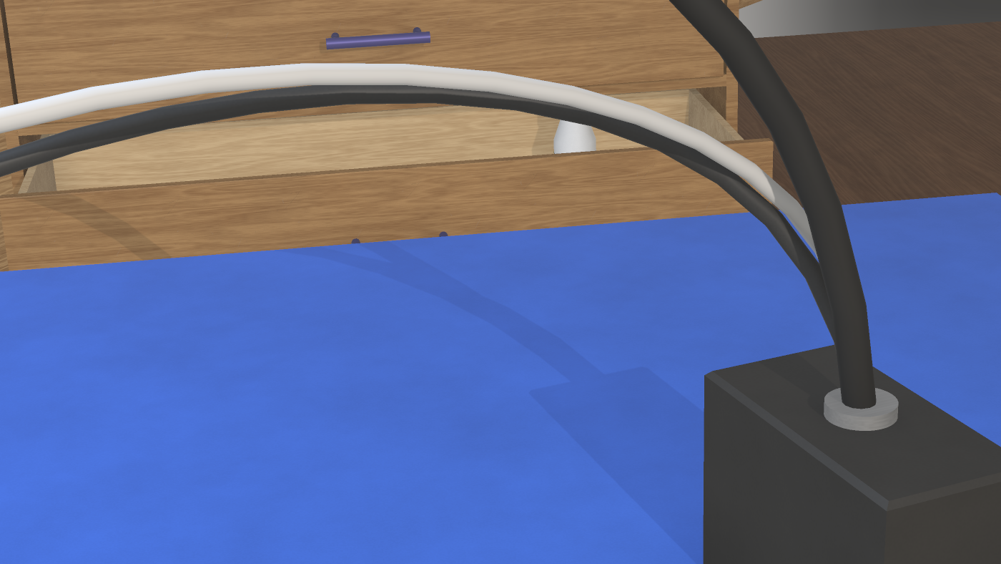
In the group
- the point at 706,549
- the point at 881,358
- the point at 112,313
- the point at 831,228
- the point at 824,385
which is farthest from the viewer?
the point at 112,313

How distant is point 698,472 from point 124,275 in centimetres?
38.1

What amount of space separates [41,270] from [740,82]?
55.7cm

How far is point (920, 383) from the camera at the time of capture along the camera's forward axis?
783mm

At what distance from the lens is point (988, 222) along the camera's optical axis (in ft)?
3.211

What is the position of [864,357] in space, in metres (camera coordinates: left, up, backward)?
(-0.117, -0.024, -0.557)

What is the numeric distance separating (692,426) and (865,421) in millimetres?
195

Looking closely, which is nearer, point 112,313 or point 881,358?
point 881,358

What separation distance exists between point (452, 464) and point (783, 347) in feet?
0.624

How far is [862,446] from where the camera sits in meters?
0.551

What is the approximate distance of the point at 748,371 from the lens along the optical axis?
1.994ft

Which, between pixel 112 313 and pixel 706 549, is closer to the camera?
pixel 706 549

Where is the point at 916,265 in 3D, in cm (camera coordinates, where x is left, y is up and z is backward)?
(-22.0, 0.9, -92.1)

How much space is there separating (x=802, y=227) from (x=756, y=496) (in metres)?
0.097

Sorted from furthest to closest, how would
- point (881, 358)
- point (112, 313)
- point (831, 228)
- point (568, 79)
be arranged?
point (568, 79)
point (112, 313)
point (881, 358)
point (831, 228)

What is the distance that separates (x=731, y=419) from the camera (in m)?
0.598

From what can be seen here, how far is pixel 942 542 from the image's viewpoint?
529mm

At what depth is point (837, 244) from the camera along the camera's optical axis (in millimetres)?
539

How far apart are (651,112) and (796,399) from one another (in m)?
0.127

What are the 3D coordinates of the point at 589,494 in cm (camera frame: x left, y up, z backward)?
(-3.6, -8.5, -69.7)

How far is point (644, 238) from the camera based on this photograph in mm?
975

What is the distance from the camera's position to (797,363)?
612 millimetres

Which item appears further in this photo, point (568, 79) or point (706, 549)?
point (568, 79)
